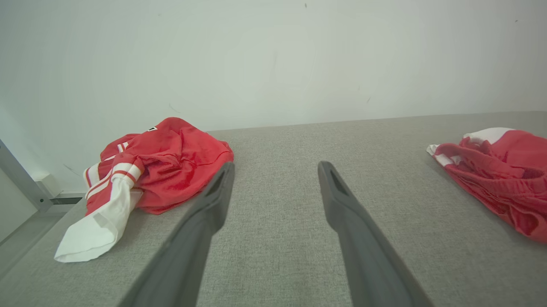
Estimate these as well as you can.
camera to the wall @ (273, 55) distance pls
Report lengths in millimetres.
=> ~552 millimetres
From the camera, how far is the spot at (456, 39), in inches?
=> ~20.8 inches
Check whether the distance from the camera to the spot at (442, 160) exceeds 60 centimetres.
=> nope
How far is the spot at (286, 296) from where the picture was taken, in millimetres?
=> ~176 millimetres
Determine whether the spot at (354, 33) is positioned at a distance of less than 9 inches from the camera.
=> nope
